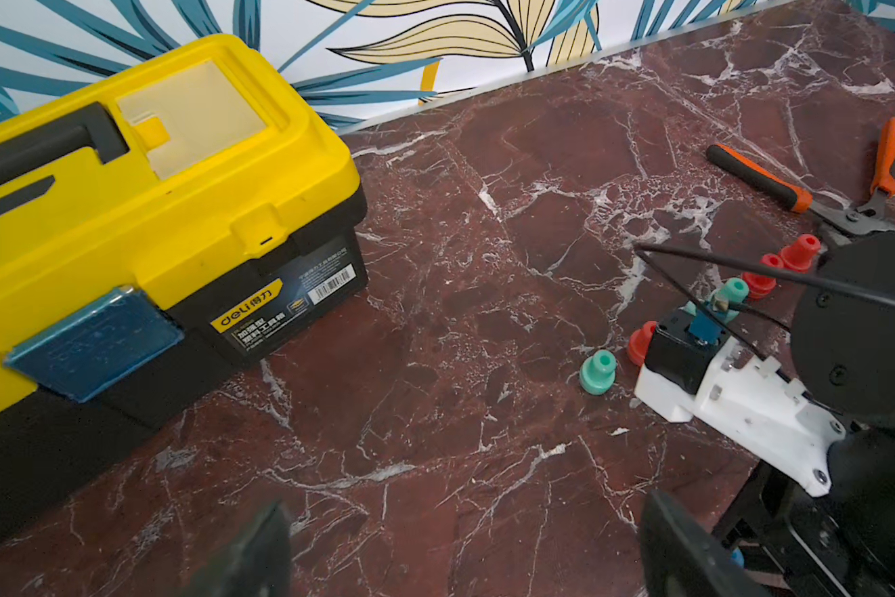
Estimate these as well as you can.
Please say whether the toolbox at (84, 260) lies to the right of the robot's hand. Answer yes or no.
No
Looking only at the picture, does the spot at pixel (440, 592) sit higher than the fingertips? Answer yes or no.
No
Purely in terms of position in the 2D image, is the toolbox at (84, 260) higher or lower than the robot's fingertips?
Higher
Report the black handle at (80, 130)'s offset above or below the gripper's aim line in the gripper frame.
Up by 21 mm
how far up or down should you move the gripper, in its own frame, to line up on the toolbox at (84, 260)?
Down by 23 mm
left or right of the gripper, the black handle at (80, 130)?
Left
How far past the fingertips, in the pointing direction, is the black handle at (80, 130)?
238 mm
